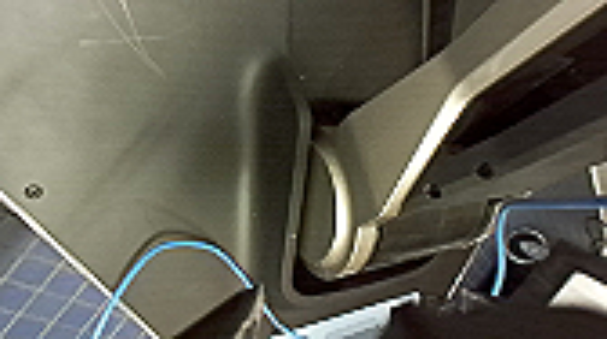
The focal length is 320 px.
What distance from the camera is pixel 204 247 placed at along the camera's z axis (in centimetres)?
25.9

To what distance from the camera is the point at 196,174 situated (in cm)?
25.3

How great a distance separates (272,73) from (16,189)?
186mm

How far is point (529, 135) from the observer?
0.480 feet

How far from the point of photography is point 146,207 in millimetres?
241

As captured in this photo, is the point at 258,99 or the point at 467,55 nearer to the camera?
the point at 467,55

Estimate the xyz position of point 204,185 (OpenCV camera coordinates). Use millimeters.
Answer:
(-75, 6, 257)

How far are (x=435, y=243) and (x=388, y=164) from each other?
0.352ft

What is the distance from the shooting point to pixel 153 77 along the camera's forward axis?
223 mm

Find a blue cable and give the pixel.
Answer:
[182,247]

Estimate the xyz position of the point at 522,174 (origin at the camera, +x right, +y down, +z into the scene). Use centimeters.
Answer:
(11.4, -0.2, 16.4)

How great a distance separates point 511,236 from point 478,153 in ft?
4.258

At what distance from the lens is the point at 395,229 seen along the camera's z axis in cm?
23.3

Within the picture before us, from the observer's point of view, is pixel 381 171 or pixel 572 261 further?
pixel 572 261

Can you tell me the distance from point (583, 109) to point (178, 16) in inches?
9.17

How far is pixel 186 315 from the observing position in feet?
0.910

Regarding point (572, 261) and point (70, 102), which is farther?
point (572, 261)

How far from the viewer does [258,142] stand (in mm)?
261
